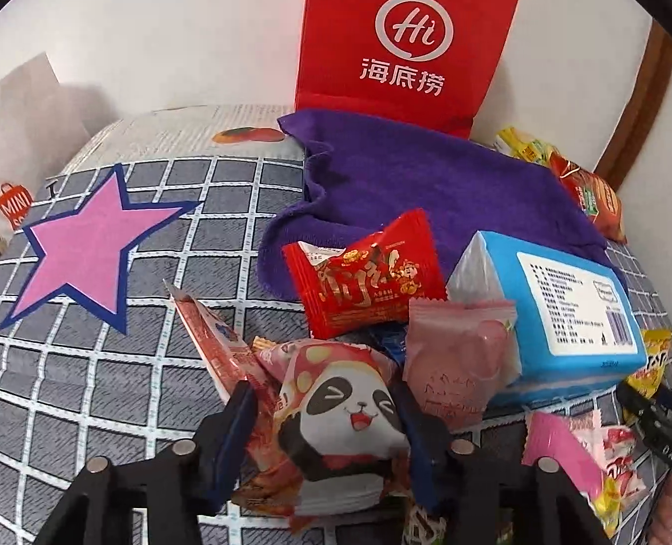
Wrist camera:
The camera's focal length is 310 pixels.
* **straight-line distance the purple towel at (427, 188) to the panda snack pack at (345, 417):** 254 millimetres
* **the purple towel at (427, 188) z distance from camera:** 284 millimetres
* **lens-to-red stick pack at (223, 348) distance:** 117 millimetres
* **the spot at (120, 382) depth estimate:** 123 millimetres
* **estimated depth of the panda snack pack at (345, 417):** 80 millimetres
